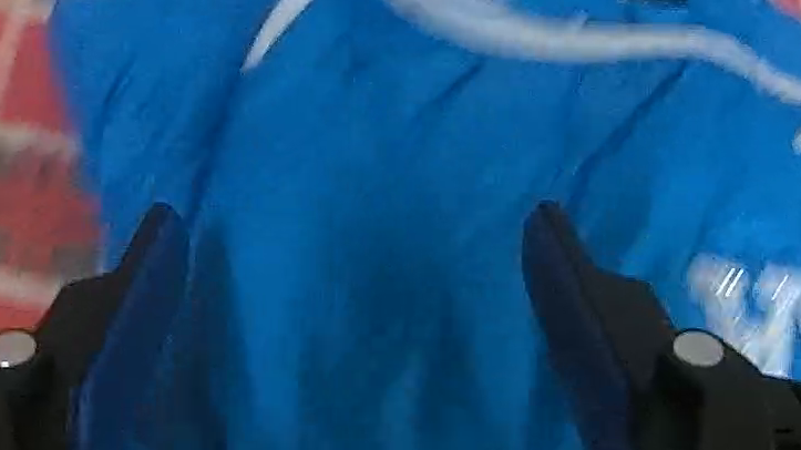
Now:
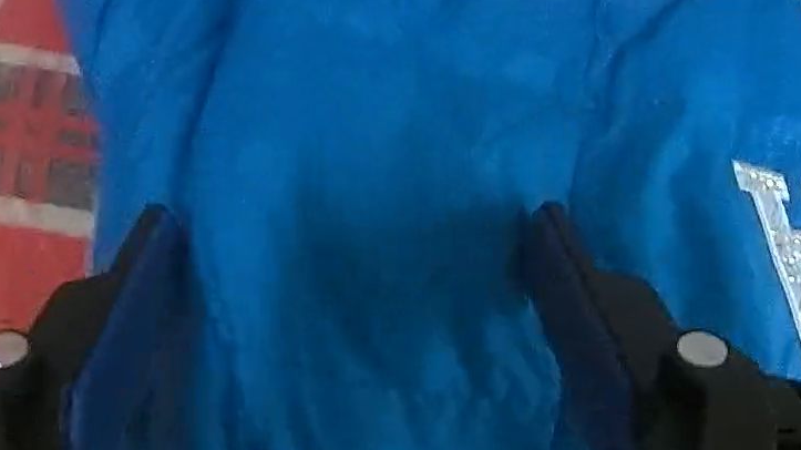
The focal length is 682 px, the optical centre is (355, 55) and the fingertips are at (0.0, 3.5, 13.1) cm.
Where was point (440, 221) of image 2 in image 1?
[415, 323]
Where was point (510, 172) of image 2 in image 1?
[476, 270]
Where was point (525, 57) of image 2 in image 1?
[500, 164]
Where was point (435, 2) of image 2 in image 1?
[414, 111]
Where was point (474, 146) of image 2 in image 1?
[449, 249]
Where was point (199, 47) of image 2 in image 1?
[194, 154]
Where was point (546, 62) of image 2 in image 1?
[520, 170]
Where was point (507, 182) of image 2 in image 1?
[473, 280]
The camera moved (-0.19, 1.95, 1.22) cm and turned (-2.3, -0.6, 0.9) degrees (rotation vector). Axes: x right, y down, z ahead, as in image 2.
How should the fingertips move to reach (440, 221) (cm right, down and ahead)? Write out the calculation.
Same point in image 1: (415, 323)
Lens distortion: too large to triangulate
Estimated depth ≈ 13.0 cm
Right of the camera = (x - centre x) × depth / focal length = (440 - 355) × 13.0 / 682 = 1.6 cm
Down from the camera = (y - centre y) × depth / focal length = (221 - 55) × 13.0 / 682 = 3.2 cm
Offset = (right, down, depth) - fingertips = (1.6, 3.2, 13.0) - (0.0, 3.5, 13.1) = (1.6, -0.3, -0.1) cm
Between the fingers? yes
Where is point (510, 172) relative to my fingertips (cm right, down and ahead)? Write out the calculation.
Same point in image 1: (476, 270)
Lens distortion: too large to triangulate
Estimated depth ≈ 13.7 cm
Right of the camera = (x - centre x) × depth / focal length = (510 - 355) × 13.7 / 682 = 3.1 cm
Down from the camera = (y - centre y) × depth / focal length = (172 - 55) × 13.7 / 682 = 2.4 cm
Offset = (right, down, depth) - fingertips = (3.1, 2.4, 13.7) - (0.0, 3.5, 13.1) = (3.1, -1.1, 0.6) cm
Between the fingers? maybe
